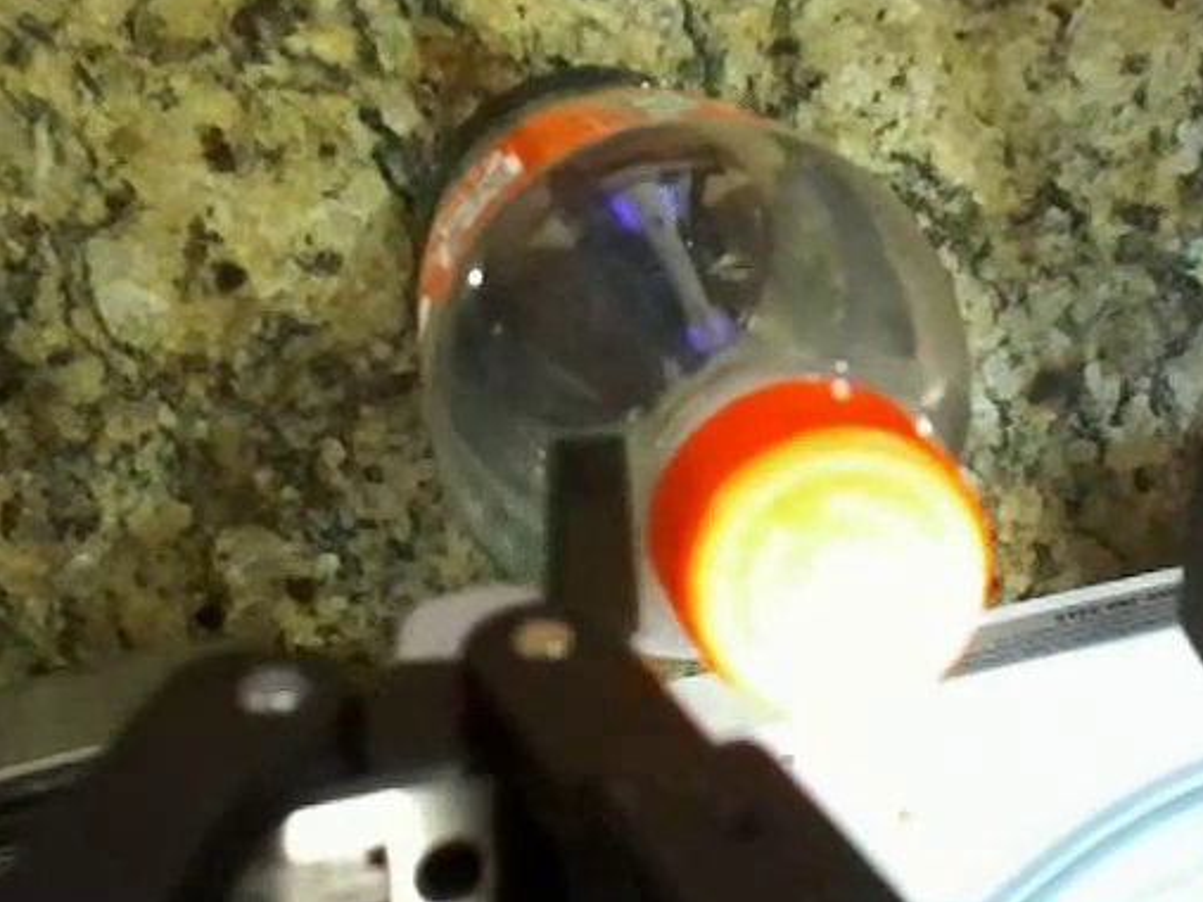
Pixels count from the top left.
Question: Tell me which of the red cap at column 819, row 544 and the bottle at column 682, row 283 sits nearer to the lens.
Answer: The red cap, by the look of it.

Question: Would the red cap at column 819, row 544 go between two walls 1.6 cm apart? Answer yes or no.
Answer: No.

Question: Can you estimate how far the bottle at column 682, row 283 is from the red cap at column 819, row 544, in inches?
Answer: Best guess: 2.3 in.

